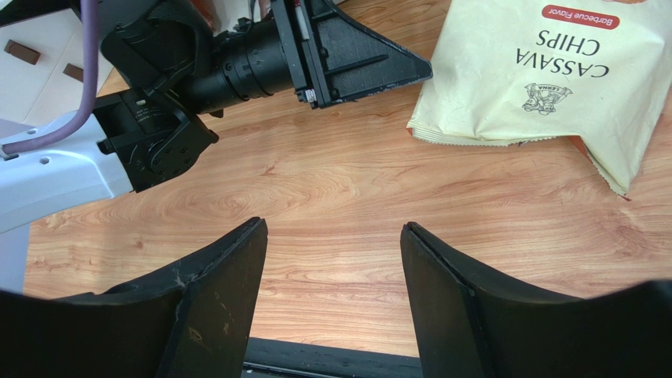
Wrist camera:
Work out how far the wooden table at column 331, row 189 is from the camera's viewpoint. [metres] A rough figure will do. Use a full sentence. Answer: The wooden table at column 331, row 189 is at a depth of 0.39 m.
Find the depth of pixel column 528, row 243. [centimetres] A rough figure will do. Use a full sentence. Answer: The camera is separated from pixel column 528, row 243 by 29 cm.
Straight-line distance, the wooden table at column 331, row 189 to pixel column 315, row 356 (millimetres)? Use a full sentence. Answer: The straight-line distance between the wooden table at column 331, row 189 and pixel column 315, row 356 is 187 mm.
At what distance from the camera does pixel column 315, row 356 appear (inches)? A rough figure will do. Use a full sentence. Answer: Pixel column 315, row 356 lies at roughly 15 in from the camera.
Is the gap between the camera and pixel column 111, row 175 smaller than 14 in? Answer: yes
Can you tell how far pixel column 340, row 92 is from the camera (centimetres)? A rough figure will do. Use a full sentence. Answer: The z-distance from the camera to pixel column 340, row 92 is 26 cm.
